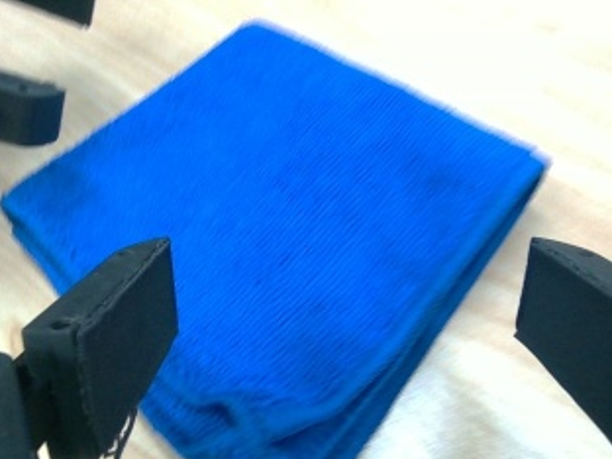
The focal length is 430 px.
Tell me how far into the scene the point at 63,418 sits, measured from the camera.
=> About 2.5 in.
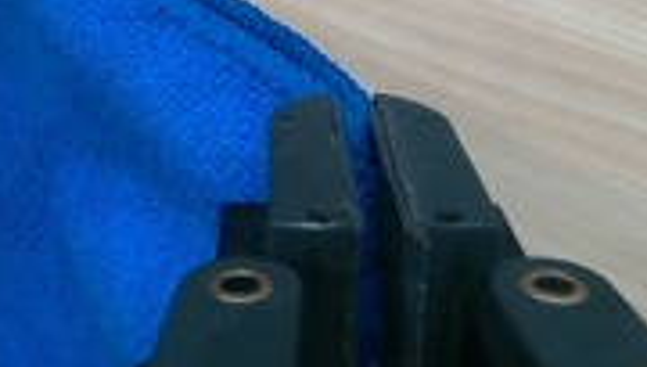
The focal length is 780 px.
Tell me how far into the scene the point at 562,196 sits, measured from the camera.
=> About 9.4 in.
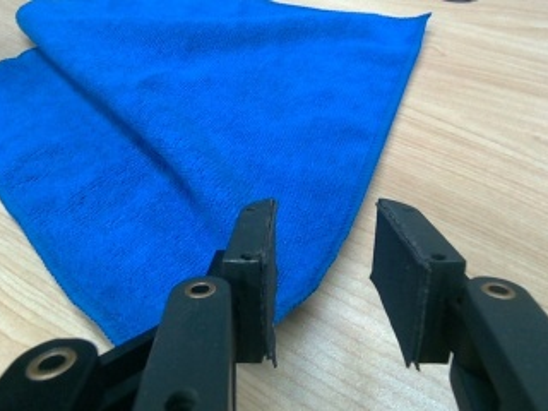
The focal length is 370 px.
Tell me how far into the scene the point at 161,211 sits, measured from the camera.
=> About 7.4 in.
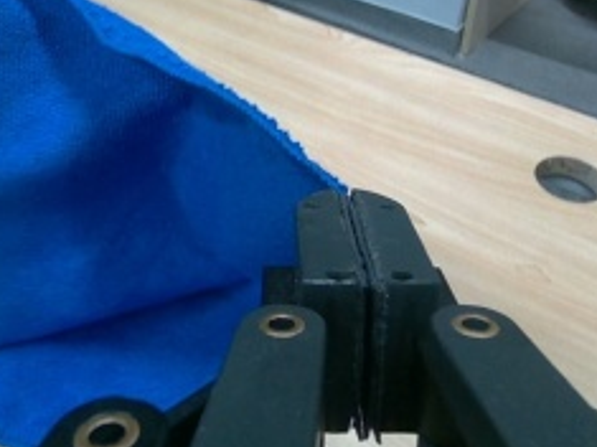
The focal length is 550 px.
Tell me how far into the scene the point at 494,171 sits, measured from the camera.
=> About 15.9 in.
